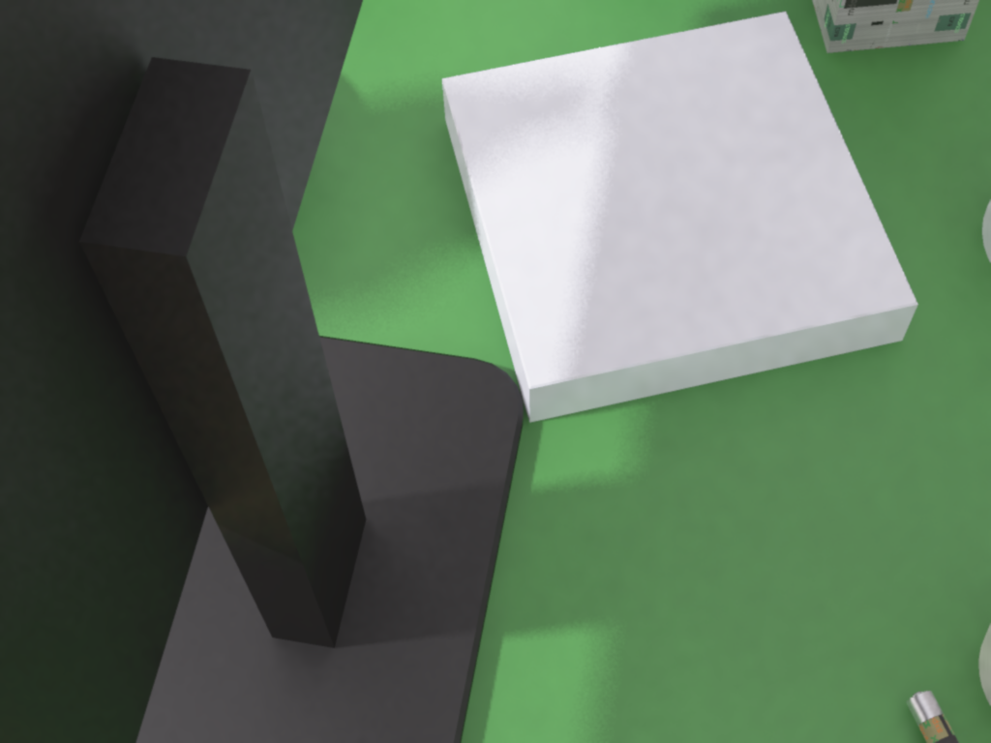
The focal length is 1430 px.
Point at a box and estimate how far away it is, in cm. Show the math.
Position in the image: (670, 216)
Edge pixels: (482, 251), (855, 169)
Size in the image = sqrt((855 - 482)**2 + (251 - 169)**2) = 382 px
Physical size ~ 17.0 cm
Depth = focal length * physical size / size in the image = 1430 * 17.0 / 382 = 63.6 cm
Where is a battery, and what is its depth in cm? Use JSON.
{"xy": [930, 718], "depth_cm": 53.4}
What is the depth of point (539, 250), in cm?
61.6
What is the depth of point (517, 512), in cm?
59.0
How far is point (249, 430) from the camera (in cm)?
39.2
